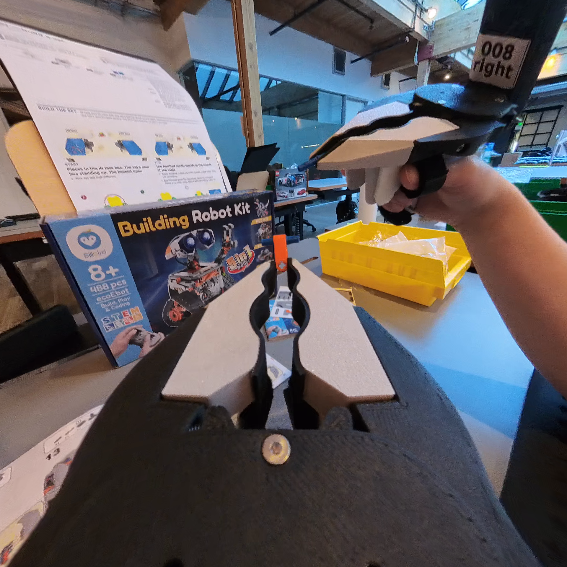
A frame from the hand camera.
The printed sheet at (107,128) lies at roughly thirty-nine centimetres from the camera.
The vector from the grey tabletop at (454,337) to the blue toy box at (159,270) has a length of forty-eight centimetres.
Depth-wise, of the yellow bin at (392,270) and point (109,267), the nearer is point (109,267).
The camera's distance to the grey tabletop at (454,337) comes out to thirty-nine centimetres.
